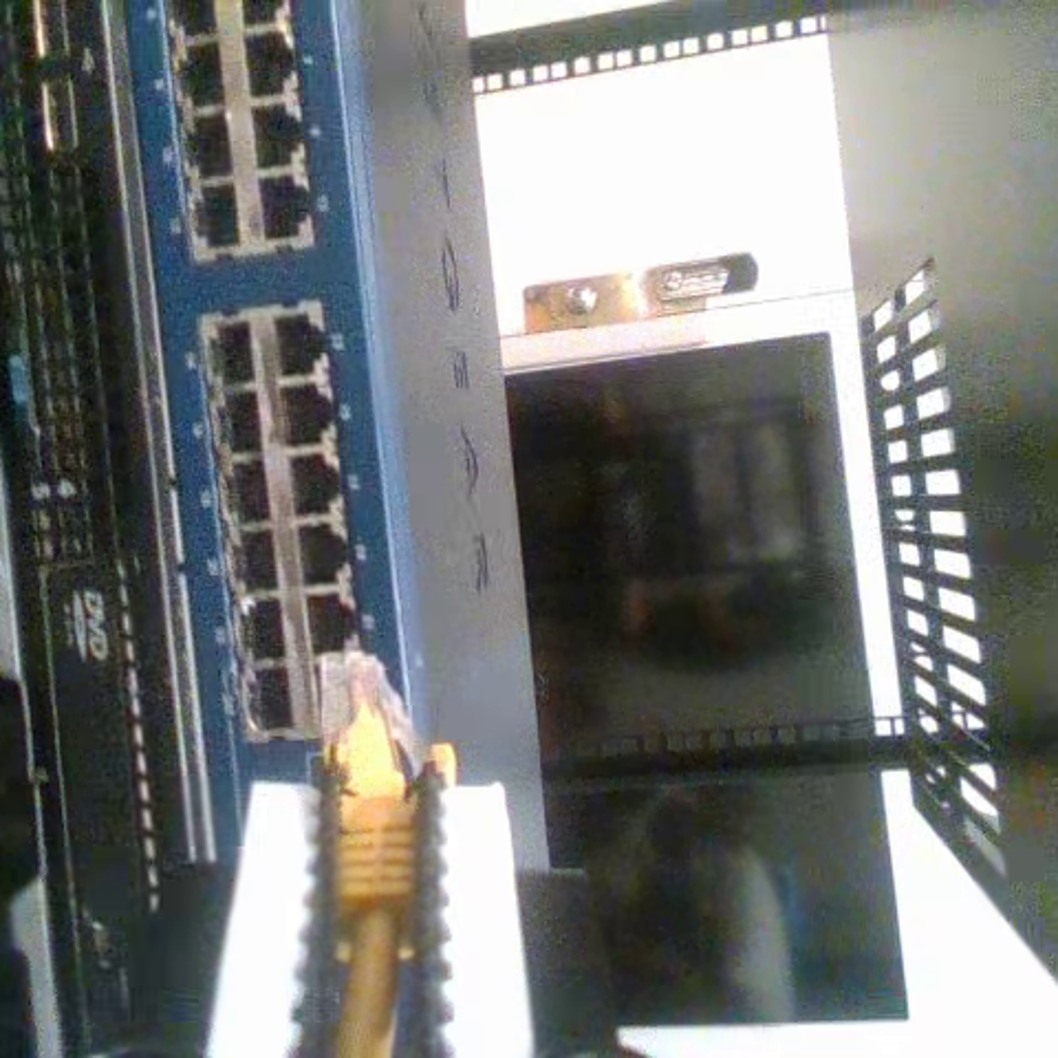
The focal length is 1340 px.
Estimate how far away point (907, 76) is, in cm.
74.0
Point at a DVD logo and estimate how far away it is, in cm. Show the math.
Position in the image: (89, 605)
Edges: (86, 589), (93, 657)
Span in the image = √((93 − 86)² + (657 − 589)²) = 68 px
Actual span ≈ 1.4 cm
Depth = focal length × actual span ÷ span in the image = 1340 × 1.4 ÷ 68 = 27.6 cm
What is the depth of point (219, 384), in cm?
27.5
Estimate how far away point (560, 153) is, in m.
0.96
